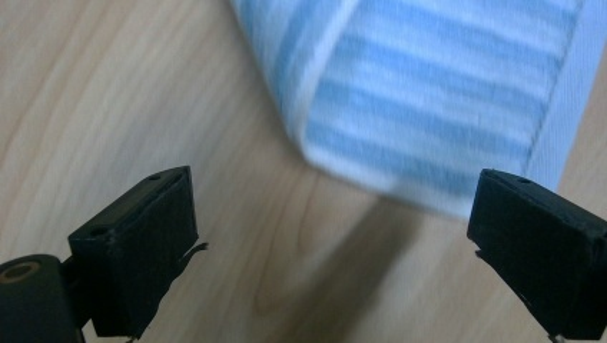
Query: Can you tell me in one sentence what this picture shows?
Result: A blue-and-white striped cloth lies on a wood-grain surface, with two black gripper fingers at the lower left and right.
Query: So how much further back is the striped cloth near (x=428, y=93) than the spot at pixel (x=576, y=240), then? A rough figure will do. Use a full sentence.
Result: The depth gap between the spot at pixel (x=576, y=240) and the farther striped cloth near (x=428, y=93) is 6 centimetres.
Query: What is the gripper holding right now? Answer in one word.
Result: Nothing
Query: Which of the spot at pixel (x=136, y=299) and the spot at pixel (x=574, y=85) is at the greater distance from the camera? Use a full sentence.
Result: Between the spot at pixel (x=136, y=299) and the spot at pixel (x=574, y=85), the object deeper in the scene is the spot at pixel (x=574, y=85).
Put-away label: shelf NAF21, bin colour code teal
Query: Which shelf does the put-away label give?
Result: Shelf NAF21
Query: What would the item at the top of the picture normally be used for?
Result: It is normally used for wiping or drying things.
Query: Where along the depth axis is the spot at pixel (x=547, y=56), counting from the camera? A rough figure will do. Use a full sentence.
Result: In camera coordinates, the spot at pixel (x=547, y=56) has a depth of 12 centimetres.
